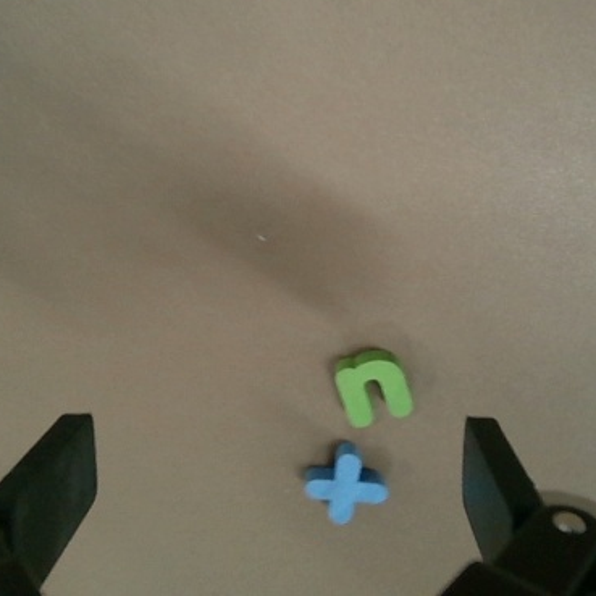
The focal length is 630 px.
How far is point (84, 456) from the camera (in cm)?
14.4
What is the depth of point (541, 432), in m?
0.229
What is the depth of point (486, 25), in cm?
19.5
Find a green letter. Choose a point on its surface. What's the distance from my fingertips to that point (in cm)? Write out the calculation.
Where the fingertips would meet: pixel (279, 451), depth ~ 16.4 cm
Green letter: pixel (375, 365), depth ~ 21.5 cm
Forward = object depth - fingertip depth = 21.5 - 16.4 = 5.1 cm
Right of the fingertips ~ 3.0 cm
Down from the fingertips ~ -1.0 cm
Distance = sqrt(forward**2 + right**2 + down**2) = sqrt(5.1**2 + 3.0**2 + (-1.0)**2) = 6.0 cm
